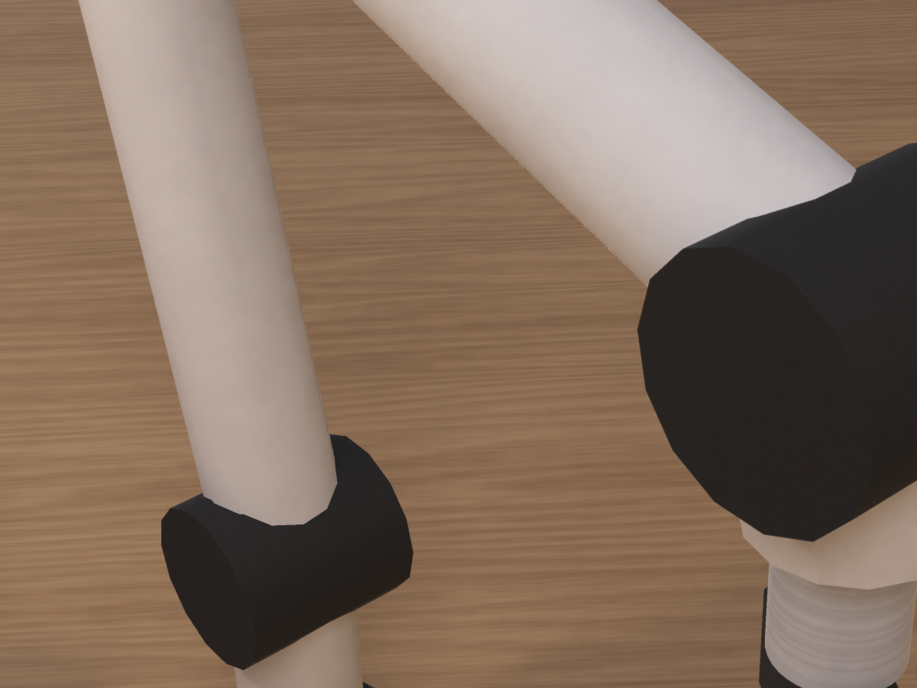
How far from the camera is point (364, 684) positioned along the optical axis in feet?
3.502

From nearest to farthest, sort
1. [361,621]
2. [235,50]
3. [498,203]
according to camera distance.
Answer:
[235,50] → [361,621] → [498,203]

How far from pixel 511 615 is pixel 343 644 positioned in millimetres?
227

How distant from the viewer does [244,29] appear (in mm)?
1948

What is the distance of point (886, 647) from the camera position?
57.7 cm

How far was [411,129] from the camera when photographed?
1742 mm

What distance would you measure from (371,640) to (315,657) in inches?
7.91

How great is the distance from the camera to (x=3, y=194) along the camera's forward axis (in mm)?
1650

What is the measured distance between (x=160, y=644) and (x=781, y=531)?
2.306ft

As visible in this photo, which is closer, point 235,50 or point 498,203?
point 235,50

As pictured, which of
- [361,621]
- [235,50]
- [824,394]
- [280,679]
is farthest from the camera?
[361,621]

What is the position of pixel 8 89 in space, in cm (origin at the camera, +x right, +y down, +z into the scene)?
(-46.2, -26.1, 183.6)

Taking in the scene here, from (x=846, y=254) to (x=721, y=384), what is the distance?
55 millimetres

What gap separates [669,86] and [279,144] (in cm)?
120.1

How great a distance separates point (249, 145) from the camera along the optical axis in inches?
33.23

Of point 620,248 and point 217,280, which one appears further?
point 217,280

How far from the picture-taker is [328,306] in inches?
58.29

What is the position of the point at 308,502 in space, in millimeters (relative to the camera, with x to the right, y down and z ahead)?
(-76, 80, 908)

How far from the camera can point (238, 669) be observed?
973 mm

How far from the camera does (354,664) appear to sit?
0.979 meters

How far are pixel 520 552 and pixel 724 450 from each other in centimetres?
69.7

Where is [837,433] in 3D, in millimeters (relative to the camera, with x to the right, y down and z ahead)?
(103, 24, 488)
